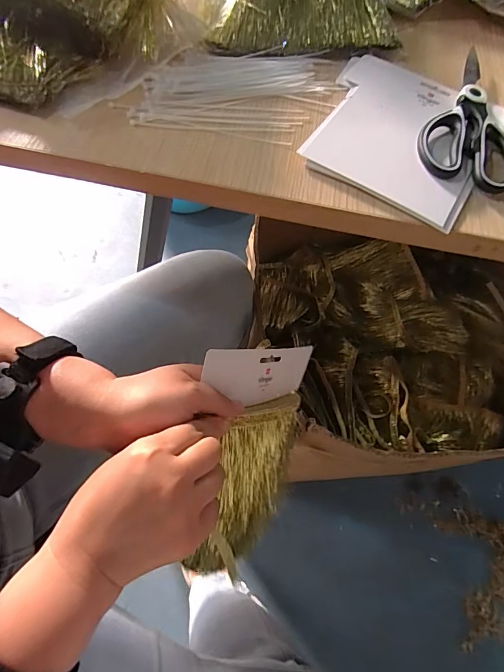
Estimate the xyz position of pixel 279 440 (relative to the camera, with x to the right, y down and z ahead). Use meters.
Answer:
(0.027, 0.102, 0.402)

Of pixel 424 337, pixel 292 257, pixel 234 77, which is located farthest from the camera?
pixel 292 257

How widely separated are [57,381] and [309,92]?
0.34 meters

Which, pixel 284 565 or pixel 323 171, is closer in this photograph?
pixel 323 171

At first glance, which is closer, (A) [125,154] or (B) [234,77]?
(A) [125,154]

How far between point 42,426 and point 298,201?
0.856 feet

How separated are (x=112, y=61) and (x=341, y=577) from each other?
0.96 meters

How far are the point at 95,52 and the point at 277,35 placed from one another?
0.577 ft

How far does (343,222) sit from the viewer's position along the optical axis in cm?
32.8

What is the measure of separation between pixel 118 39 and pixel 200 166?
0.14m

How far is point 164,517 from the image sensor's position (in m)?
0.25

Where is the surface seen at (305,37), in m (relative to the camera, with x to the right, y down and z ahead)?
(0.054, -0.302, 0.384)

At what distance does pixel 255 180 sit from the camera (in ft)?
1.05

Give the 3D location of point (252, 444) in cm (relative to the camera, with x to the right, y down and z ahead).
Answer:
(0.0, 9.6, 36.2)

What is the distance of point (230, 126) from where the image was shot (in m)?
0.35

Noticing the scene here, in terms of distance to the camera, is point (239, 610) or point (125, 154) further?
point (239, 610)

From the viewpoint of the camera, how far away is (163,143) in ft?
1.09

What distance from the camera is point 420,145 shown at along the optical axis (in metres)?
0.34

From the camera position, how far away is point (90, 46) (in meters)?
0.34

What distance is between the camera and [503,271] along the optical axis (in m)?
0.73

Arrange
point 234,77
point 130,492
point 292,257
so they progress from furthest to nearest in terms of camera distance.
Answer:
point 292,257 > point 234,77 > point 130,492

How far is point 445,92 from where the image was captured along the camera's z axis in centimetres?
38.3

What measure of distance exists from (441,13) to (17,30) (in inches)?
17.93
